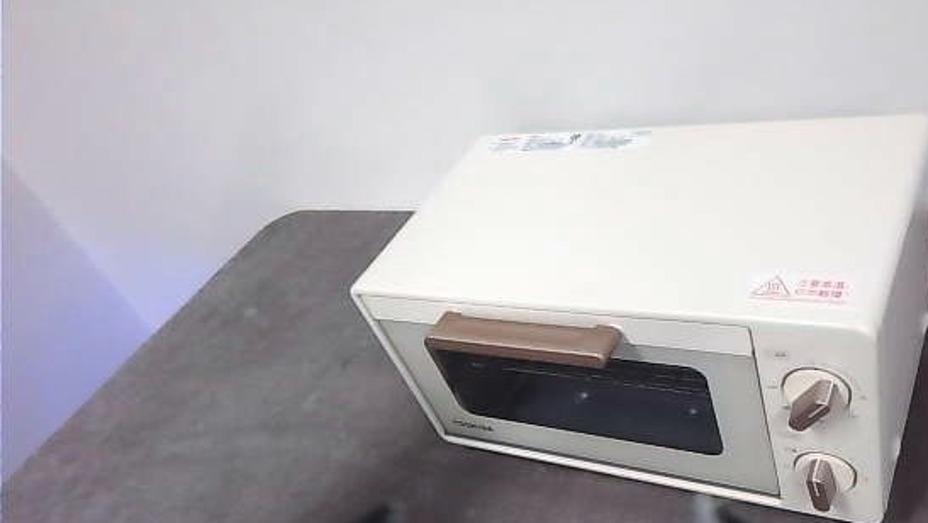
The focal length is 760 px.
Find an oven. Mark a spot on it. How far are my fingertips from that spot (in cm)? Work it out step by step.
Where the fingertips would meet: pixel (555, 522), depth ≈ 13.4 cm
Oven: pixel (670, 301), depth ≈ 44.3 cm
Forward = object depth - fingertip depth = 44.3 - 13.4 = 30.9 cm
Right of the fingertips ≈ 6.6 cm
Down from the fingertips ≈ -6.8 cm
Total distance = √(forward² + right² + down²) = √(30.9² + 6.6² + (-6.8)²) = 32.3 cm
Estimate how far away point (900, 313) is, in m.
0.447
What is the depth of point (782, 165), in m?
0.508
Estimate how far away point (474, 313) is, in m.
0.510
